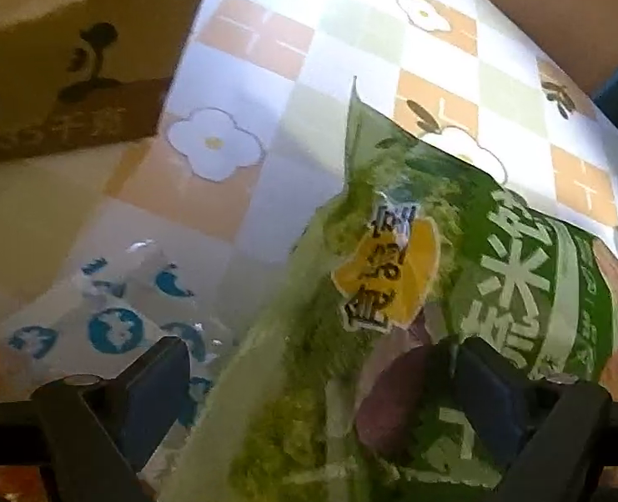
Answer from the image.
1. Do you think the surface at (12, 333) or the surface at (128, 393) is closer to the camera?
Going with the surface at (128, 393).
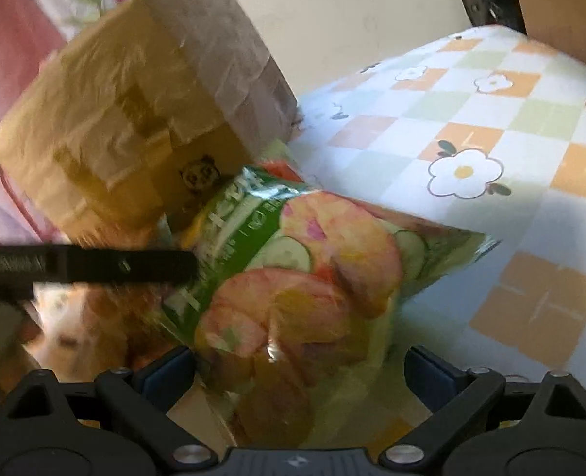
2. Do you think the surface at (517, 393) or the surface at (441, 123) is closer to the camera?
Going with the surface at (517, 393).
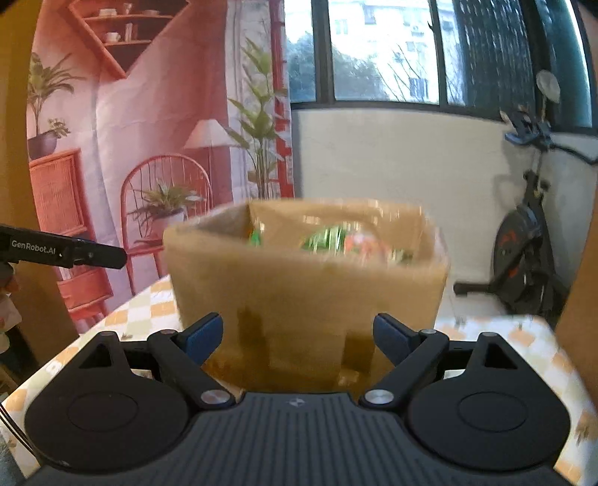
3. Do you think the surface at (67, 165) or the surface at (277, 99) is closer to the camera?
Going with the surface at (67, 165).
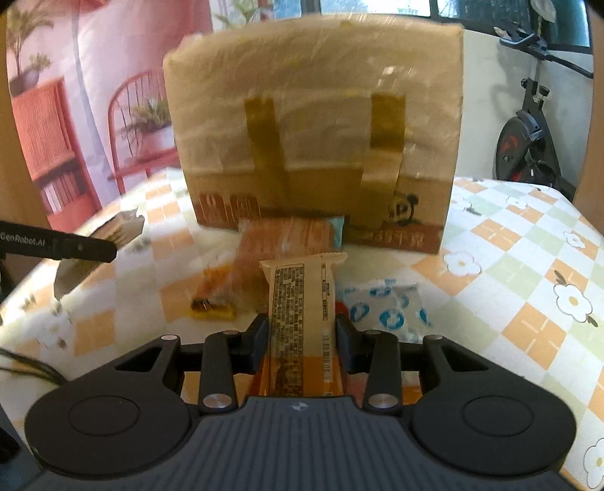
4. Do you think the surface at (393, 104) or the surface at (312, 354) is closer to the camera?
Going with the surface at (312, 354).
